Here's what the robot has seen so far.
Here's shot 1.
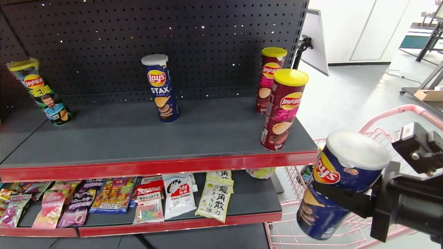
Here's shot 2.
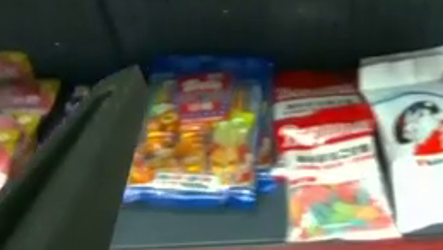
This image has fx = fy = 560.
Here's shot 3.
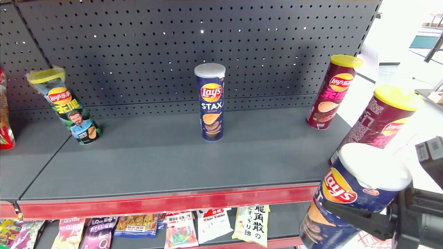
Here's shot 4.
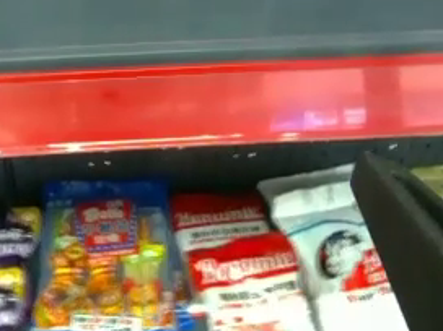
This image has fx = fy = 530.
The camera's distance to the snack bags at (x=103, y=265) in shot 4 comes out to 59 cm.
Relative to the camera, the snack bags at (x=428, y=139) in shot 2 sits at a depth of 62 cm.
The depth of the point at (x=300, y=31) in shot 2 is 75 cm.
